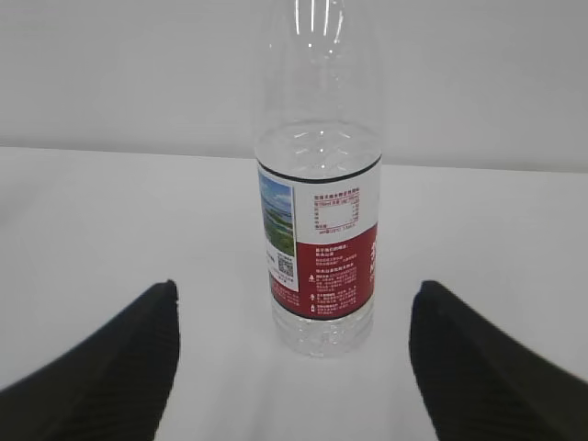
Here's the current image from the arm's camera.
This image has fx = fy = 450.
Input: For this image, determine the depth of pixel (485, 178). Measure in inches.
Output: Maybe 16.8 inches.
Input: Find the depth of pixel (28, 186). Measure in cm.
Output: Close to 45.6 centimeters.
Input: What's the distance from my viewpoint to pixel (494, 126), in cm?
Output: 43.0 centimeters, roughly.
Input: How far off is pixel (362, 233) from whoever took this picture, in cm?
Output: It's about 22.3 centimeters away.
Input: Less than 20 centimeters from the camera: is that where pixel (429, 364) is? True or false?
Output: true
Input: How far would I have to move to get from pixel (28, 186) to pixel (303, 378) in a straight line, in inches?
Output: They're about 14.0 inches apart.
